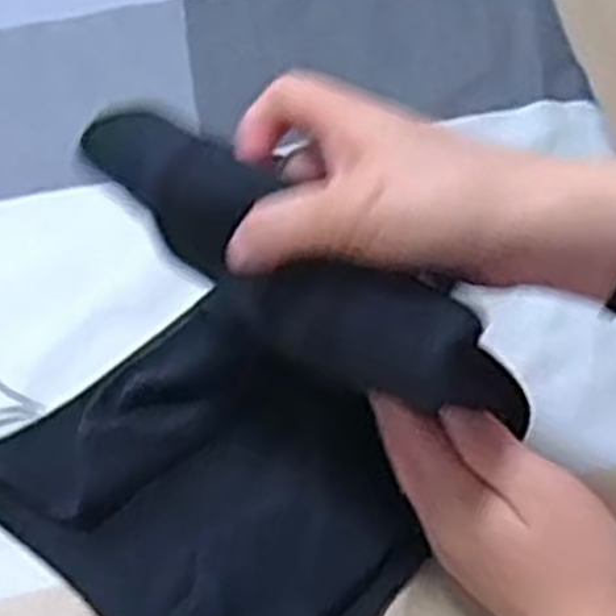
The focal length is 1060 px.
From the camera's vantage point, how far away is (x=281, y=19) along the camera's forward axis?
0.687 metres

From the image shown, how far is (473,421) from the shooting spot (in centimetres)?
43.6

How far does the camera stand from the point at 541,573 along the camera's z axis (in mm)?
413

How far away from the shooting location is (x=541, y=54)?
65.9 cm

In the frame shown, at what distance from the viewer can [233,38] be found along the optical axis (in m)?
0.679

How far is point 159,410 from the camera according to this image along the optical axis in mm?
539

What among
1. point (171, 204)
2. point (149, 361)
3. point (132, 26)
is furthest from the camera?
point (132, 26)

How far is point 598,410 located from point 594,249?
0.195 meters

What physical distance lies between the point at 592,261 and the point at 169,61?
38.7 cm

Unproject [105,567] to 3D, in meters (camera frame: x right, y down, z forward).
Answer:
(-0.096, 0.124, 0.512)

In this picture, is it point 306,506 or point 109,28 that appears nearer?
point 306,506

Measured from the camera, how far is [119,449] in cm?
53.1

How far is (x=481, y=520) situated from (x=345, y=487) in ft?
0.355

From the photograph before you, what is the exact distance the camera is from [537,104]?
0.641 metres

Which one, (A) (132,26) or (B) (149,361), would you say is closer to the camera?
(B) (149,361)

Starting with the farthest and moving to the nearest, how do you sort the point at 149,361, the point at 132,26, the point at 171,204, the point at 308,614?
the point at 132,26
the point at 149,361
the point at 308,614
the point at 171,204

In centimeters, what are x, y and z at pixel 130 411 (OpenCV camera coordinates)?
(-8.9, 5.2, 53.9)

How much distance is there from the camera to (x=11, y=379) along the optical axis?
572 mm

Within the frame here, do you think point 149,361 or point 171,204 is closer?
point 171,204

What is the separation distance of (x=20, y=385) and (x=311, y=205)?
0.826 feet

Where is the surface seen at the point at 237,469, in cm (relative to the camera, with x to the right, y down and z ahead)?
(-3.5, 8.0, 52.6)

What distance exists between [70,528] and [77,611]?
0.128 ft

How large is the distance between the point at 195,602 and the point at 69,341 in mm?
163
